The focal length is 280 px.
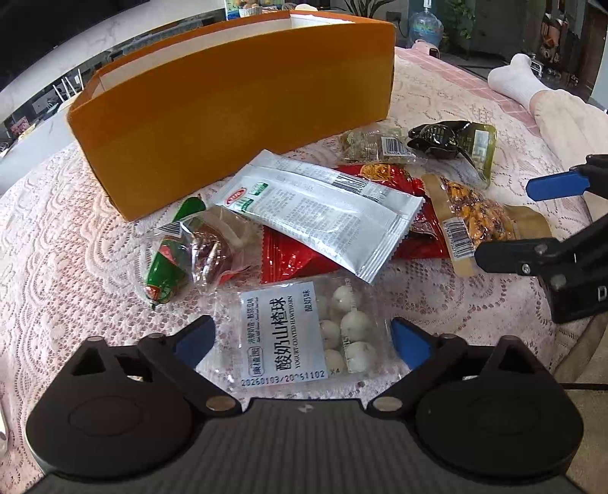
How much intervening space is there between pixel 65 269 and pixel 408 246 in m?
0.285

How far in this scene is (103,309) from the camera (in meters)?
0.166

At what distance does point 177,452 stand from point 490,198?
0.270 metres

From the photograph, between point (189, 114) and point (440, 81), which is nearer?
point (189, 114)

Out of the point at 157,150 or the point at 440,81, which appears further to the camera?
the point at 440,81

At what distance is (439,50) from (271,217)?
9.514 ft

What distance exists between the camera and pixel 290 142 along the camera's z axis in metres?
0.247

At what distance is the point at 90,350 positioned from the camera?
0.230 feet

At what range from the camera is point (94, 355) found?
71 millimetres

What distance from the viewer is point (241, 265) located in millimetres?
164

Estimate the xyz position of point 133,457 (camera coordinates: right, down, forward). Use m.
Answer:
(-0.036, 0.042, 0.039)

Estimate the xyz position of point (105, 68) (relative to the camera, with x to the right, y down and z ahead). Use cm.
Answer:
(-25.5, -23.7, 23.0)

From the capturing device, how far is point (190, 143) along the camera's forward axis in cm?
19.5

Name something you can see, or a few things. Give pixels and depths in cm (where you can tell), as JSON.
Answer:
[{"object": "hawthorn-ball pack", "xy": [304, 334], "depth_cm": 13.6}, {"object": "lace-covered worktop", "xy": [76, 266]}]

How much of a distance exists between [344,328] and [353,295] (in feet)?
0.067

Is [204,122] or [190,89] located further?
[204,122]

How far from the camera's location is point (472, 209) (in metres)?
0.165

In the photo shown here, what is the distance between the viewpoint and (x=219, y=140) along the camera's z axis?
0.206 m
